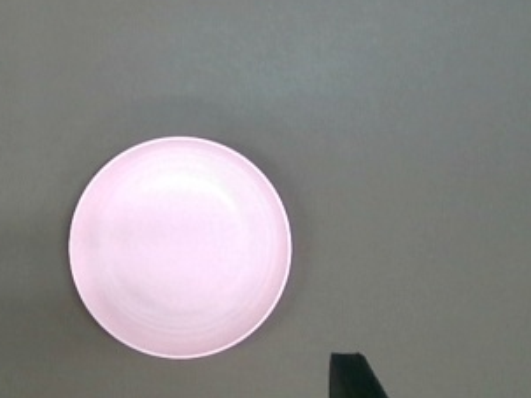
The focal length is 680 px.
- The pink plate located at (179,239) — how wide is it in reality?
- roughly 194 millimetres
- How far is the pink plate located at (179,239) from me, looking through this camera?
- roughly 615 millimetres
